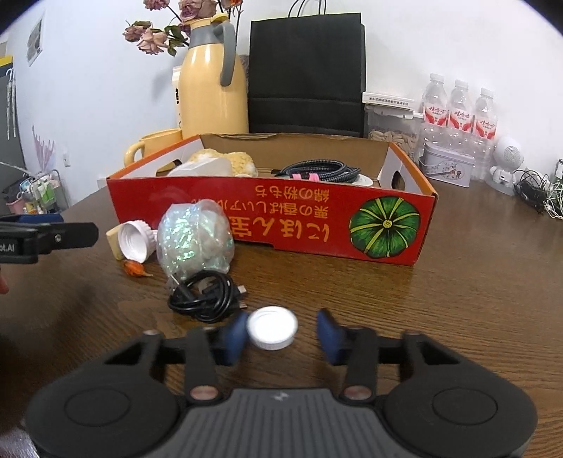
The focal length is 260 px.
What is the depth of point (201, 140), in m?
0.41
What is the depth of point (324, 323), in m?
0.12
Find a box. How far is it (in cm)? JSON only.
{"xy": [380, 223], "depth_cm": 19.9}
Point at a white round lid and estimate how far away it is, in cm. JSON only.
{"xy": [270, 326], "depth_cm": 14.2}
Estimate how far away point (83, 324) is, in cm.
16.2
